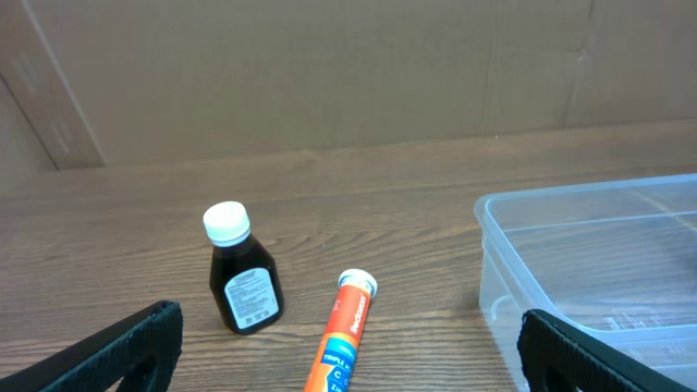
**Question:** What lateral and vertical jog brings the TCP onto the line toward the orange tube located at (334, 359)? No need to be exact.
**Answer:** left: 0 in, down: 5 in

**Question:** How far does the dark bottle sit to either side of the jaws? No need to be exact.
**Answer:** left: 3 in

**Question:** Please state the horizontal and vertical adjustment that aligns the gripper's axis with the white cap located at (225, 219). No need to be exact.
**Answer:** left: 3 in, down: 2 in

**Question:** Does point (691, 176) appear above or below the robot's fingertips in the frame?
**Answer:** above

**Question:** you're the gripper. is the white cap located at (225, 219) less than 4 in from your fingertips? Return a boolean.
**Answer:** false

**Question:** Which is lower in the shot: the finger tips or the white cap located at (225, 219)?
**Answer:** the finger tips

